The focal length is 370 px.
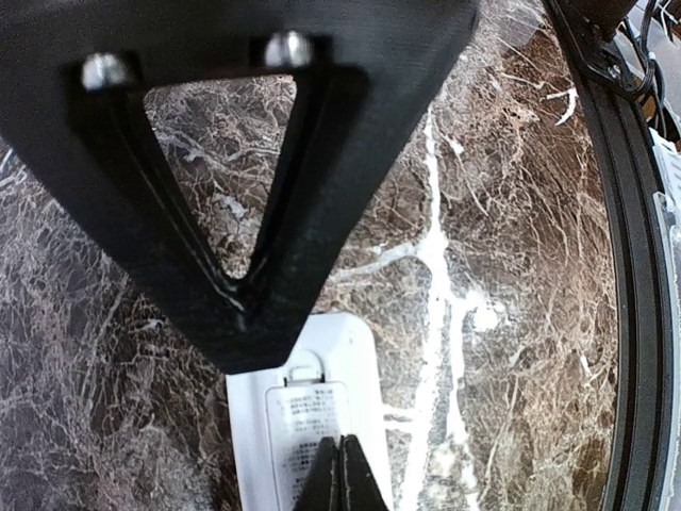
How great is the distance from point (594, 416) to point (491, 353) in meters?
0.070

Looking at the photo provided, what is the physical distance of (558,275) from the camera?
0.492 ft

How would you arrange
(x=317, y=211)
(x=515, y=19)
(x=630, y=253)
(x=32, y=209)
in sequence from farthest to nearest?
(x=515, y=19), (x=630, y=253), (x=32, y=209), (x=317, y=211)

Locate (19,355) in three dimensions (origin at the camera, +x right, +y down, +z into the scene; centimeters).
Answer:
(-13.0, 4.1, 10.9)

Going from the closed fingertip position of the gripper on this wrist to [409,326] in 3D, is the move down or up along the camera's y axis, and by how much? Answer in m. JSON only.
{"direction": "up", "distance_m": 0.028}

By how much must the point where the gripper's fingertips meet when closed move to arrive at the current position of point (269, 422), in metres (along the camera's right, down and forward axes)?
(-0.020, -0.006, 0.005)

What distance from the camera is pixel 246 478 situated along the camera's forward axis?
0.313 feet

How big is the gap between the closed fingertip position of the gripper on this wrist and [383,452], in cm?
2.1

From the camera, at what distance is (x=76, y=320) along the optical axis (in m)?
0.118

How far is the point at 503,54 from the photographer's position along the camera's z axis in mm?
199

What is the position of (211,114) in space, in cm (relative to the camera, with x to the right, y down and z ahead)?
(-5.6, -6.6, 15.5)

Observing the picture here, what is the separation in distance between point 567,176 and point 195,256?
0.196 m

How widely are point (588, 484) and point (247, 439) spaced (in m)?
0.157

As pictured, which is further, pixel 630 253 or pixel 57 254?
pixel 630 253

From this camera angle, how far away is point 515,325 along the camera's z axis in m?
0.140

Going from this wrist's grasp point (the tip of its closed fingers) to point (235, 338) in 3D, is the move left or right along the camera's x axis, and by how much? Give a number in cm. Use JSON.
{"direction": "left", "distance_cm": 2.1}

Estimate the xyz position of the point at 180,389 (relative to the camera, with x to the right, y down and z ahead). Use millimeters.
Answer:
(-54, 47, 117)

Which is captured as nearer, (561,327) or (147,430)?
(147,430)

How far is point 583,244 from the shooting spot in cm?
15.8

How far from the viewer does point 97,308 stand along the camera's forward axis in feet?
0.398

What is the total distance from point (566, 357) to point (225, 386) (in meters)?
0.145

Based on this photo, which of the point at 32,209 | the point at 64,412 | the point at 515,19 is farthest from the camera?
the point at 515,19

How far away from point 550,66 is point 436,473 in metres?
0.263

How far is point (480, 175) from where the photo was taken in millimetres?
162

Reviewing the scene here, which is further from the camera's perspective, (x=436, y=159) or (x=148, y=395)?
(x=436, y=159)

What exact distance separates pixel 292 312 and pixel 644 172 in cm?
26.5

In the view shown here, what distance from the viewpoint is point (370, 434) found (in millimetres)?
103
